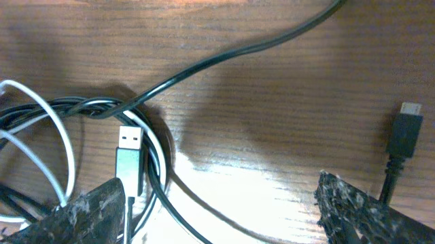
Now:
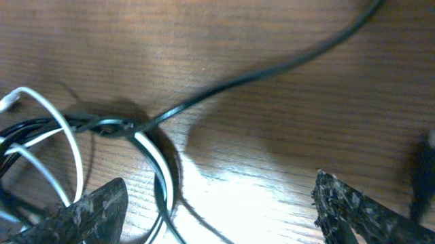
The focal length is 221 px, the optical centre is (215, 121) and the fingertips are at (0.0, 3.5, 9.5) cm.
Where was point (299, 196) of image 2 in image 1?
[288, 184]
